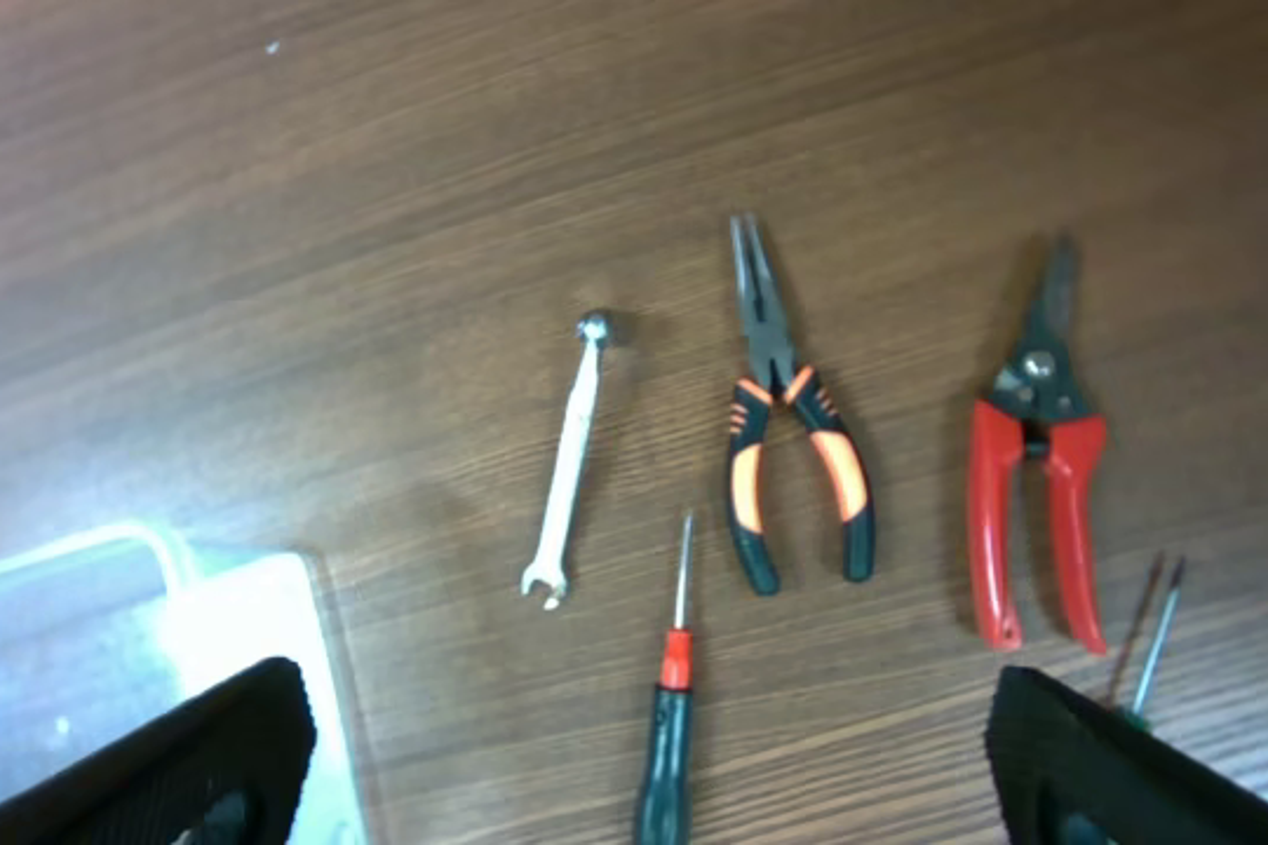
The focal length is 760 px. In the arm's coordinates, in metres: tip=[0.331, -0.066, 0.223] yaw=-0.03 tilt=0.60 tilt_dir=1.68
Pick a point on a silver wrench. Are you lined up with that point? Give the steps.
Silver wrench: at (543, 571)
Where the gripper would land if it went straight down: (700, 589)
Gap right in the picture ≈ -0.068 m
Gap up in the picture ≈ 0.007 m
Picture right, in the arm's axes = (cos(yaw), sin(yaw)) = (cos(-0.03), sin(-0.03)) = (1.000, -0.030)
Picture up, in the arm's axes = (-sin(yaw), cos(yaw)) = (0.030, 1.000)
Move = gap right * picture right + gap up * picture up = -0.068 * (1.000, -0.030) + 0.007 * (0.030, 1.000) = (-0.068, 0.009) m
Target = tip + move = (0.331, -0.066) + (-0.068, 0.009) = (0.263, -0.057) m
Distance to move = sqrt((-0.068)^2 + 0.009^2) = 0.069 m
Lined up (within 0.02 m)? 0.069 >= 0.02, so no
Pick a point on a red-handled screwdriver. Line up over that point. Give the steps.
Red-handled screwdriver: at (663, 813)
Where the gripper would land if it went straight down: (700, 589)
Gap right in the picture ≈ -0.015 m
Gap up in the picture ≈ -0.087 m
Picture right, in the arm's axes = (cos(yaw), sin(yaw)) = (cos(-0.03), sin(-0.03)) = (1.000, -0.030)
Picture up, in the arm's axes = (-sin(yaw), cos(yaw)) = (0.030, 1.000)
Move = gap right * picture right + gap up * picture up = -0.015 * (1.000, -0.030) + (-0.087) * (0.030, 1.000) = (-0.018, -0.087) m
Target = tip + move = (0.331, -0.066) + (-0.018, -0.087) = (0.313, -0.153) m
Distance to move = sqrt((-0.018)^2 + (-0.087)^2) = 0.089 m
Lined up already (within 0.02 m)? 0.089 >= 0.02, so no
